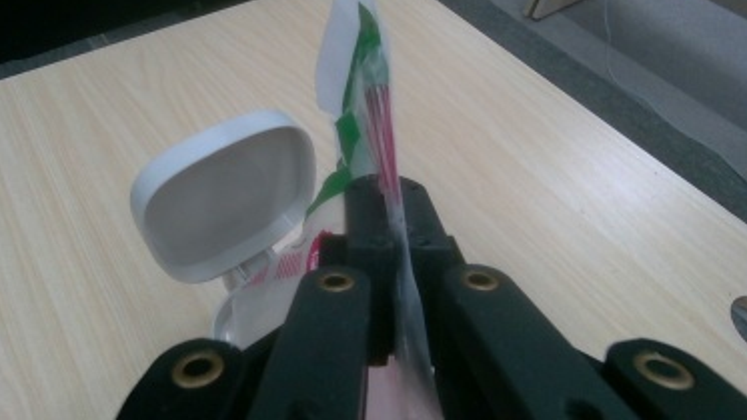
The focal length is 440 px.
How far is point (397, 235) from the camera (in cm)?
8.5
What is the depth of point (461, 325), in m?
0.06
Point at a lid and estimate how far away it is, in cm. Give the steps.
Pixel: (223, 189)
Edges: (145, 236), (313, 152)
Size in the image = √((313 − 145)² + (236 − 152)²) = 188 px
Actual size ≈ 7.4 cm
Distance = focal length × actual size ÷ size in the image = 440 × 7.4 ÷ 188 = 17.3 cm
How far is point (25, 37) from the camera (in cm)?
57.7
